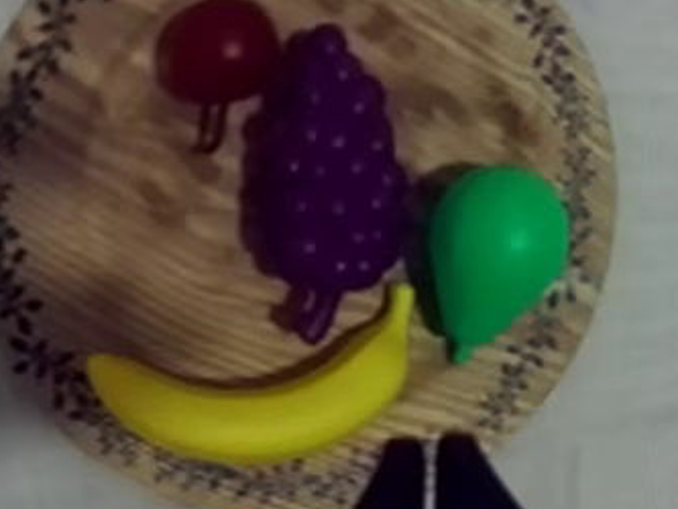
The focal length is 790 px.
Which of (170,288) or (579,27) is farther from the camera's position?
(579,27)

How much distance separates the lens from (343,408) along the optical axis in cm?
35.2

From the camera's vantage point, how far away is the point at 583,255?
0.402 metres

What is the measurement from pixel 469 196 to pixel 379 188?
4.1cm

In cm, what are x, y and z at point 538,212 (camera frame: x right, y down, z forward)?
(8.8, -1.9, 34.1)

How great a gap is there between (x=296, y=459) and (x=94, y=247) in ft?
0.444

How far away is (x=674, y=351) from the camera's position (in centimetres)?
43.2

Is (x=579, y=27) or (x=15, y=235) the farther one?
(x=579, y=27)

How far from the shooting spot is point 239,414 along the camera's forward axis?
13.29 inches

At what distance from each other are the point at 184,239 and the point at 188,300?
2.9cm

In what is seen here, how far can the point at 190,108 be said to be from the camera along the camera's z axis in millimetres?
366

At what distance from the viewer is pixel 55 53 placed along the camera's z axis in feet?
1.129

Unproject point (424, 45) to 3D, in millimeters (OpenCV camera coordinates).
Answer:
(42, -106, 388)

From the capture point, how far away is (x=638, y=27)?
419mm

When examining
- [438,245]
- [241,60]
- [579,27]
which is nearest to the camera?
[241,60]

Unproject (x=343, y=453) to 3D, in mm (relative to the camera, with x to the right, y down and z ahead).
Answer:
(1, 97, 379)

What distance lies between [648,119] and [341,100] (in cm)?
19.6

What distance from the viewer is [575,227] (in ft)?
1.314

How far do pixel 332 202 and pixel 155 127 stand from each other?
0.322 ft

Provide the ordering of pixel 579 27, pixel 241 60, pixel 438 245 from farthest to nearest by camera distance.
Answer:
pixel 579 27
pixel 438 245
pixel 241 60

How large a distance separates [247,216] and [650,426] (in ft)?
0.856

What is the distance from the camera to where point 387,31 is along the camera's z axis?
1.260 feet
